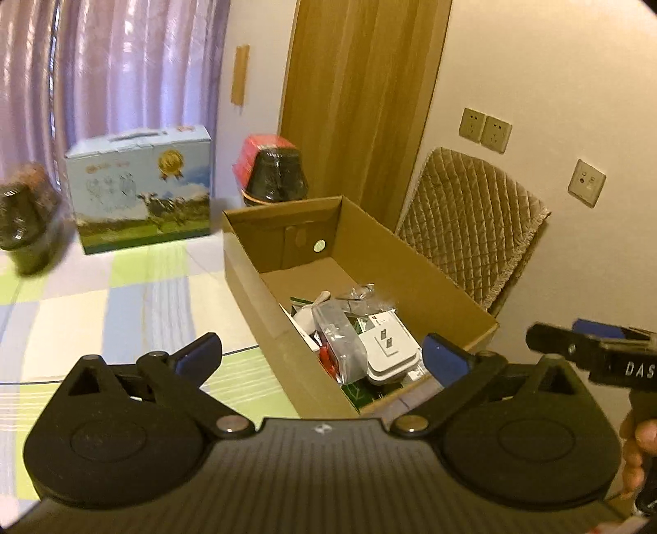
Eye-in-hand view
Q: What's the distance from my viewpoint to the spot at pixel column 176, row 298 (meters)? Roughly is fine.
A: The spot at pixel column 176, row 298 sits about 0.43 m away.
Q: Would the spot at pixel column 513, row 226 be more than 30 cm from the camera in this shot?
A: Yes.
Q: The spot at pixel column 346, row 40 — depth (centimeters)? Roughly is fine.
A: Approximately 62 cm.
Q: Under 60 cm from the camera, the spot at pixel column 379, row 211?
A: No.
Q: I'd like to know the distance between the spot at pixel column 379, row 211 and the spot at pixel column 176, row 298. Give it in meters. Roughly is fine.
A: Best guess: 0.75 m.
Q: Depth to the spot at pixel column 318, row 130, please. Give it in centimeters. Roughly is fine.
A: 74 cm from the camera.
